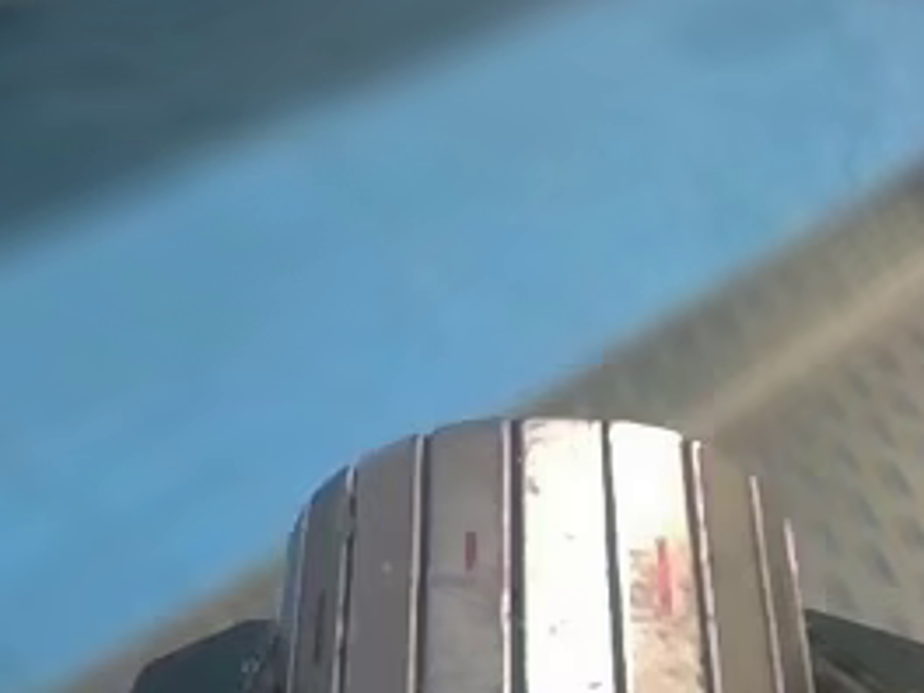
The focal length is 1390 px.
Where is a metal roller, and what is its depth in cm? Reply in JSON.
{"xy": [540, 656], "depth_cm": 8.7}
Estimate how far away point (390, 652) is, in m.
0.092
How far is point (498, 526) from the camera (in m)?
0.094
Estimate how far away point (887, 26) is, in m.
0.553
